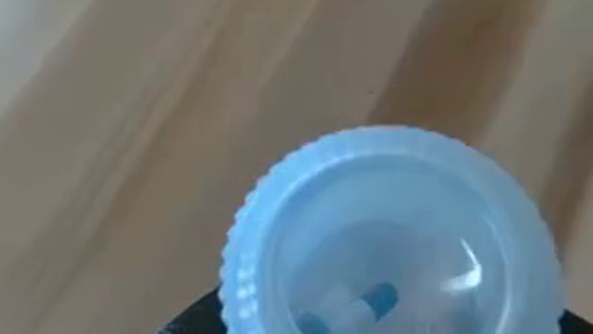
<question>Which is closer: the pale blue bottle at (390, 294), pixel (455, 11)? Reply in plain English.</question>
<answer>It's the pale blue bottle at (390, 294).</answer>
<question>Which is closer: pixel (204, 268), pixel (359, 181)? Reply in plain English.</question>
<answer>It's pixel (359, 181).</answer>
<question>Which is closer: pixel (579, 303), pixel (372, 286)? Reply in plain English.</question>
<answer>It's pixel (372, 286).</answer>
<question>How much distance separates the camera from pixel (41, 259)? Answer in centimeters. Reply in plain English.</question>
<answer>Close to 22.4cm.</answer>
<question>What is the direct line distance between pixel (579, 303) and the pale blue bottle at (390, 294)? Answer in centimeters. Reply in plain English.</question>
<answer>~16.1cm</answer>
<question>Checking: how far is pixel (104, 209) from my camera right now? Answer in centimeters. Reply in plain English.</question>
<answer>Close to 23.1cm.</answer>
